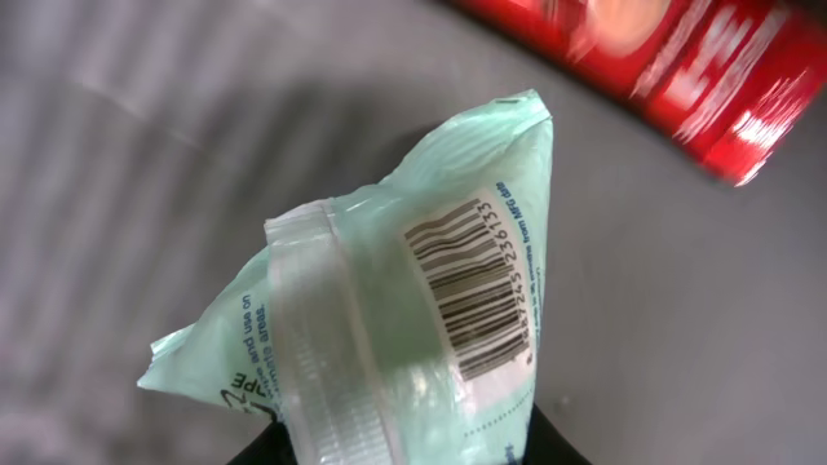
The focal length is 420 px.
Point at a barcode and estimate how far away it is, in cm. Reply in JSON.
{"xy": [460, 246], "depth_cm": 6.5}
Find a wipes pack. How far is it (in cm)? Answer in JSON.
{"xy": [363, 340], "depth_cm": 6.1}
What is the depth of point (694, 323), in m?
0.12
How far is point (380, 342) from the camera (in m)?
0.06
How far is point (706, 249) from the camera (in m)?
0.12
